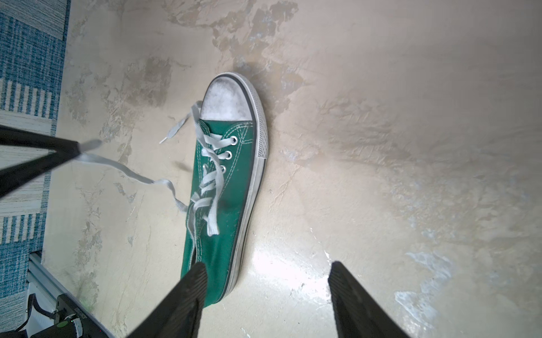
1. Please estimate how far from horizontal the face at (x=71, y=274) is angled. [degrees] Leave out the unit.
0
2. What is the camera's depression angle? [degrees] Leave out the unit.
66
